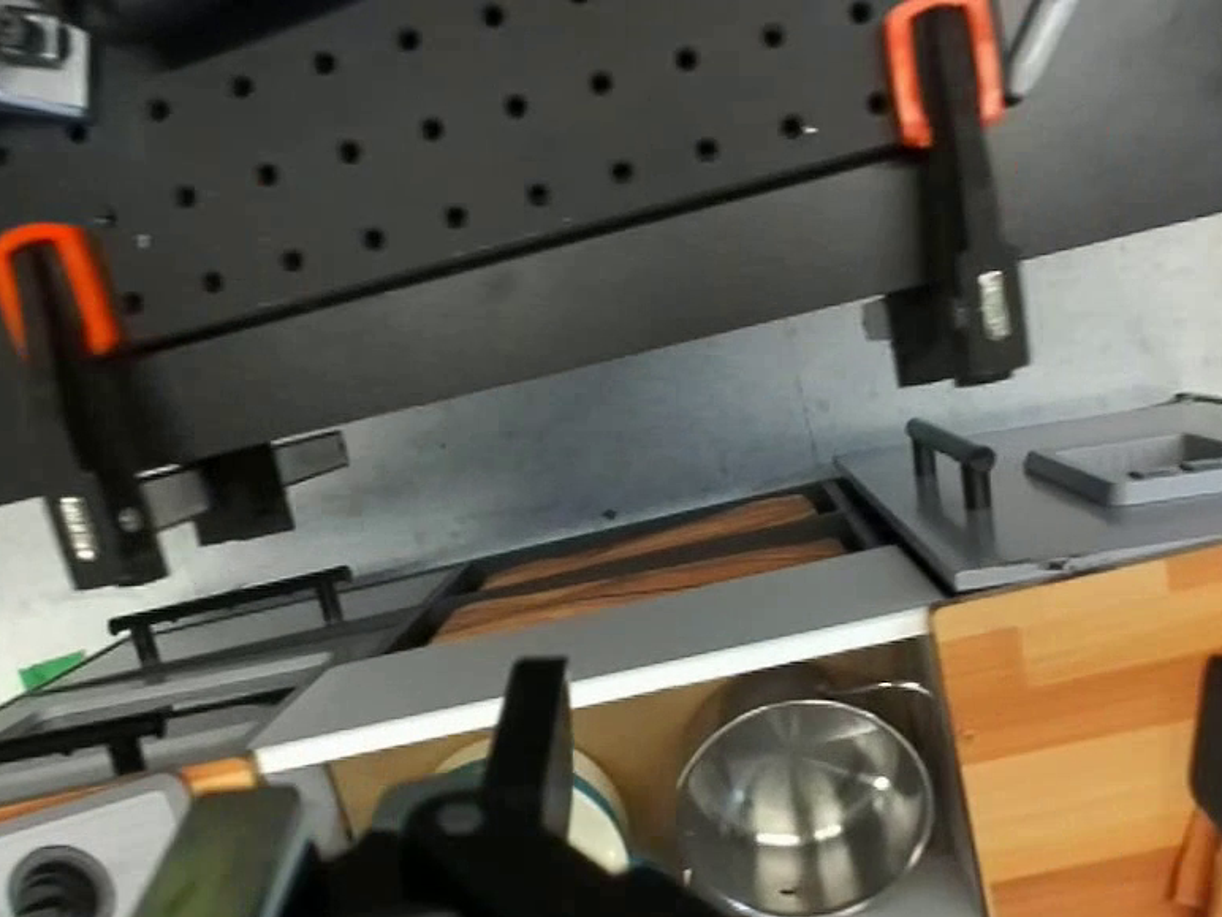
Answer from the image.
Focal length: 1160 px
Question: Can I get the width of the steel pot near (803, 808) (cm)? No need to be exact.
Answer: 13 centimeters.

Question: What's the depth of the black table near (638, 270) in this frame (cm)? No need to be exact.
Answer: 37 centimeters.

